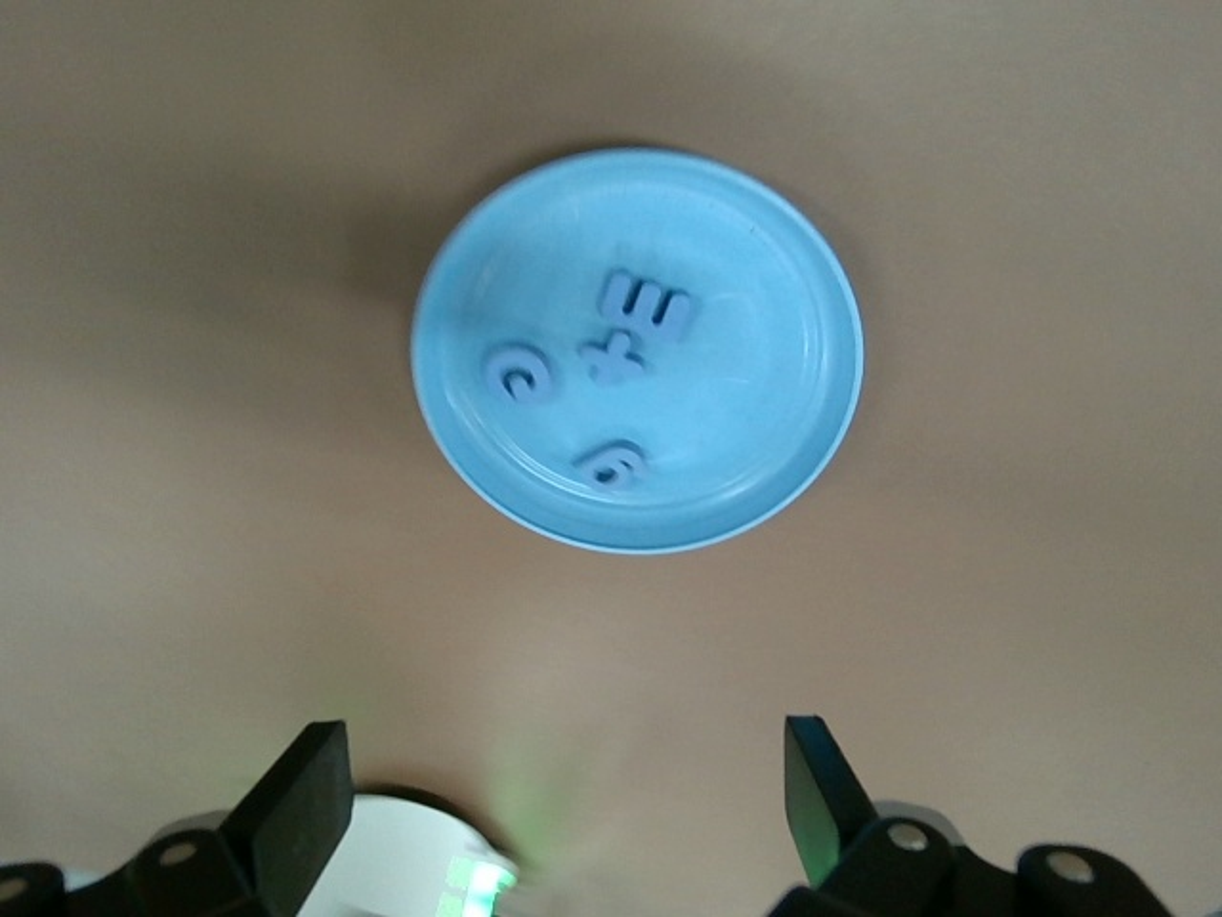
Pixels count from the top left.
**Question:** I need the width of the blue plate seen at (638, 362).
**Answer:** 19.3 centimetres

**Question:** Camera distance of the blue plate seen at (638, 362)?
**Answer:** 33.6 centimetres

